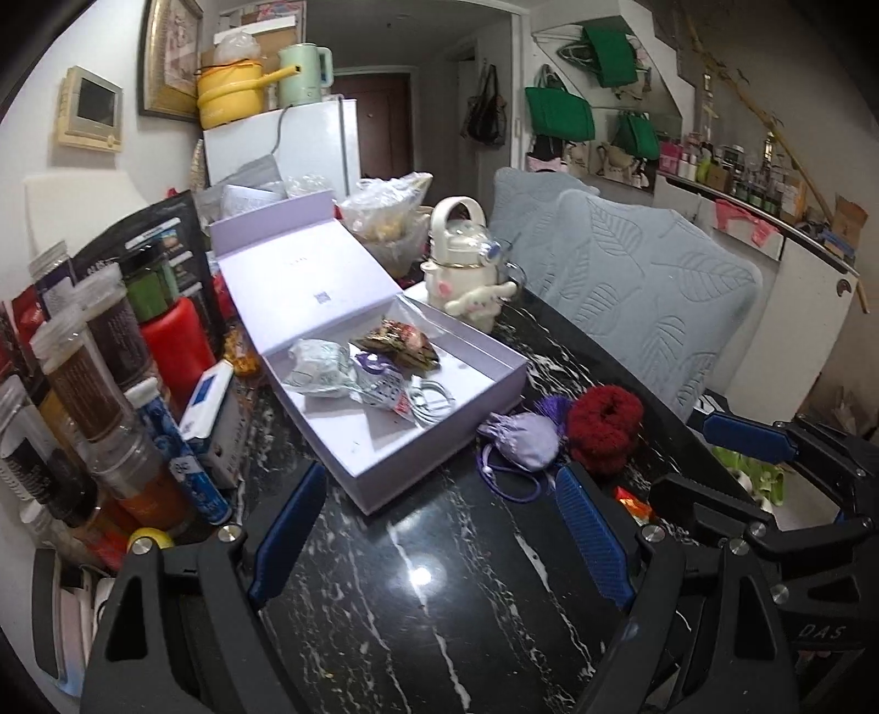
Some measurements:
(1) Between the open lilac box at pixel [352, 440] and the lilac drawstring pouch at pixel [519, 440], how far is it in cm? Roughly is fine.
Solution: 17cm
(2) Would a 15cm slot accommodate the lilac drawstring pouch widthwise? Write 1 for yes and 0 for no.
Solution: 1
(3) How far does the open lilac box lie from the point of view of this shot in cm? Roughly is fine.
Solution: 34cm
